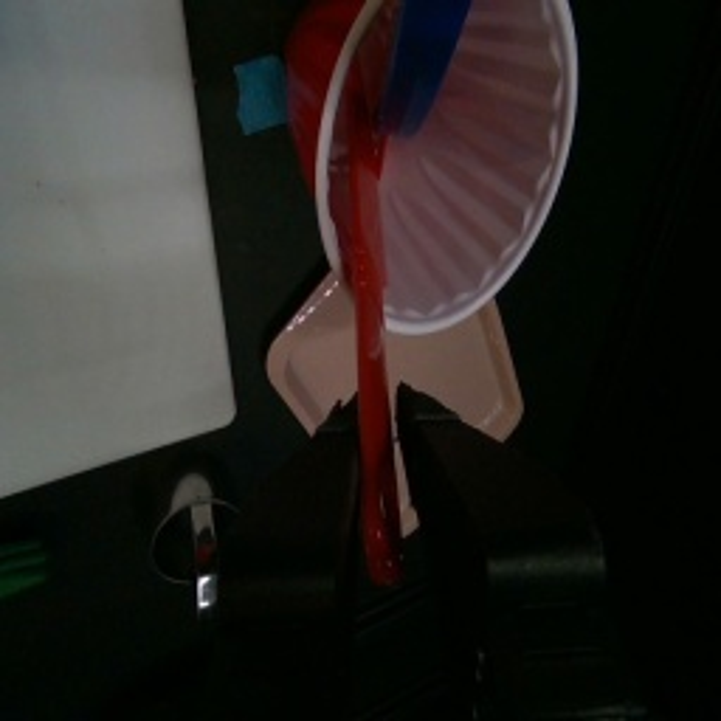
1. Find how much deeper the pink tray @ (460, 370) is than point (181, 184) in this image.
6.0 inches
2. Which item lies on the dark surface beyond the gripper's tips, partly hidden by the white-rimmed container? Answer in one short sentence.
A pink tray lies there, partly hidden by the container.
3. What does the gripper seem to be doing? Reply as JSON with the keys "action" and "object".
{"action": "holding", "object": "red handle"}
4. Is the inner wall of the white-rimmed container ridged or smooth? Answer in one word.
Ridged
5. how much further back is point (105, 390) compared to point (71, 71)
2.5 inches
